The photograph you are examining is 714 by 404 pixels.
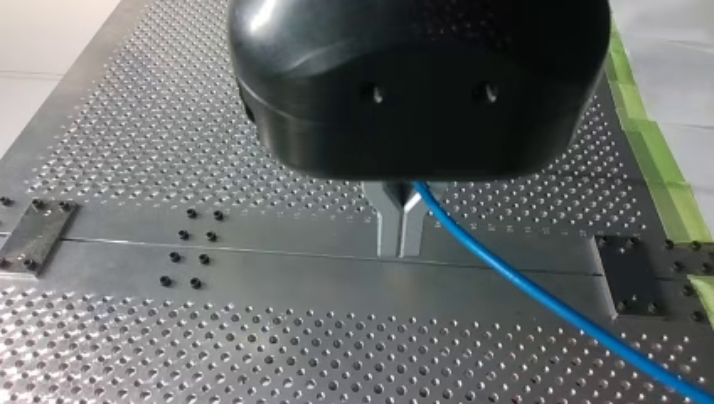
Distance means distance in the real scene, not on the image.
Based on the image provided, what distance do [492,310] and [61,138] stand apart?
565 mm

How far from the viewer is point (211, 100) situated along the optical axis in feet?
2.34

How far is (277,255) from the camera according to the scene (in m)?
0.54

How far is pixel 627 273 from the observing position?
532 mm

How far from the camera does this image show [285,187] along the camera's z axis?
60.7 cm

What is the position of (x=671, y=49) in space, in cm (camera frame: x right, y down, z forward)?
(50.1, -27.4, 83.3)

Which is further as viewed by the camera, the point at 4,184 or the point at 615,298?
the point at 4,184

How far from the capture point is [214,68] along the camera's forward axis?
761mm

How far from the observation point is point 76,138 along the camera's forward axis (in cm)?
65.3

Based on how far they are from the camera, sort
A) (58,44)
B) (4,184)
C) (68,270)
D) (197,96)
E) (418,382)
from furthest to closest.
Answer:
(58,44) → (197,96) → (4,184) → (68,270) → (418,382)

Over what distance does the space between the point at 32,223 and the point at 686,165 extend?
773mm

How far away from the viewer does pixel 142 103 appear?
27.68 inches

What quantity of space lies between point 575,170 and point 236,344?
0.45 metres

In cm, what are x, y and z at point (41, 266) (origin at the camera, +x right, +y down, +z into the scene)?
(-32.6, 5.0, 52.1)

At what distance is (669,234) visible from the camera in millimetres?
571

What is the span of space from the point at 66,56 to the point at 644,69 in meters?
0.88

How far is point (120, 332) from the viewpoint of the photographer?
0.48 meters

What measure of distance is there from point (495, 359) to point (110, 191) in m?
0.46

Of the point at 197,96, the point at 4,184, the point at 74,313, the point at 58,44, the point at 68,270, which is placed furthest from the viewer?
the point at 58,44

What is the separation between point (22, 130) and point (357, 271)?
0.48 meters

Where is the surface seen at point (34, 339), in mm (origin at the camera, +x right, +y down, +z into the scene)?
(-303, 112, 473)

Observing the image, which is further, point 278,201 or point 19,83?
point 19,83

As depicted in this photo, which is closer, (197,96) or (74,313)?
(74,313)
